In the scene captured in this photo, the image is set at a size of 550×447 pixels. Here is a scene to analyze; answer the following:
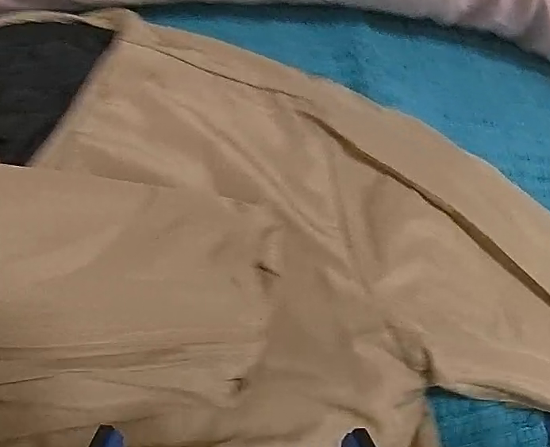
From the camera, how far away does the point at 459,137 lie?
414 millimetres

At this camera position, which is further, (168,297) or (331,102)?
(331,102)

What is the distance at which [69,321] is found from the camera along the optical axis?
0.254m

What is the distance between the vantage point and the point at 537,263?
13.47 inches

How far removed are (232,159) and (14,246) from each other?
0.494 ft

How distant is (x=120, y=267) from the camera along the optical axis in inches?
10.81

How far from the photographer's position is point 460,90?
444mm

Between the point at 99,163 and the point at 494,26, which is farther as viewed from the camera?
the point at 494,26

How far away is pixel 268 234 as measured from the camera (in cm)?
30.1

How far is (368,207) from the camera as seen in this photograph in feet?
1.049

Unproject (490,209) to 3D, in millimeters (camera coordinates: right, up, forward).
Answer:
(160, 16, 339)

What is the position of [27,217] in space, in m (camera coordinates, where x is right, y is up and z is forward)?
(-0.148, 0.008, 0.268)

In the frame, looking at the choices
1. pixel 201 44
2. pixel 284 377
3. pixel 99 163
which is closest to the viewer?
pixel 284 377

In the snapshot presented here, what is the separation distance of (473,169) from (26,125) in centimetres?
32.4

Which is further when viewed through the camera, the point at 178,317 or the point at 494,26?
the point at 494,26

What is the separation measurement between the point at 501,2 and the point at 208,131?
0.966ft

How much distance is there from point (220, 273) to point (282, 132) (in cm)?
11.4

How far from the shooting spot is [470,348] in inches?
11.34

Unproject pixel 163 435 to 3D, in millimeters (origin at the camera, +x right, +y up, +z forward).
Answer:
(-58, -111, 234)

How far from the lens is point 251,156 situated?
0.327 meters

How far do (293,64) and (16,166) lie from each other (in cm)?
23.9

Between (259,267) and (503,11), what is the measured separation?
336 mm

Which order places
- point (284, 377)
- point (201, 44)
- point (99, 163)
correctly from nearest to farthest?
point (284, 377)
point (99, 163)
point (201, 44)
